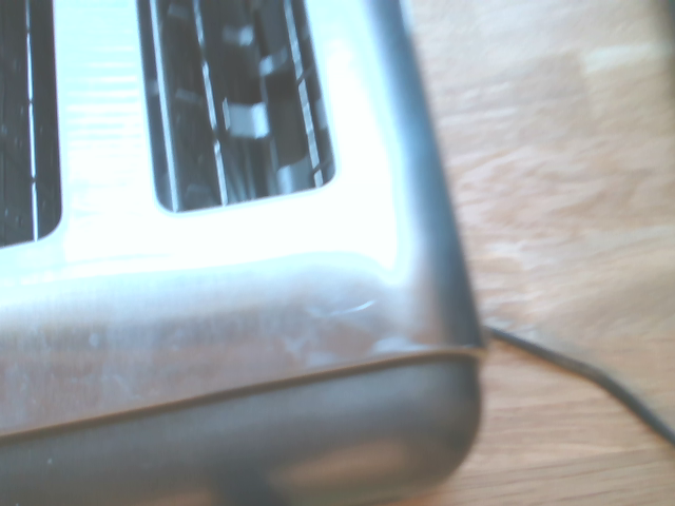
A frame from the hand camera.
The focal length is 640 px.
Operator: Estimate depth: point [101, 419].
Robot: The z-distance from the camera to point [101, 419] is 120 mm.
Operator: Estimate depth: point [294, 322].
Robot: The estimated depth of point [294, 322] from the camera is 122 mm.
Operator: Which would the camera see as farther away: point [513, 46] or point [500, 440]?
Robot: Given point [513, 46] and point [500, 440], the farther one from the lens is point [513, 46].
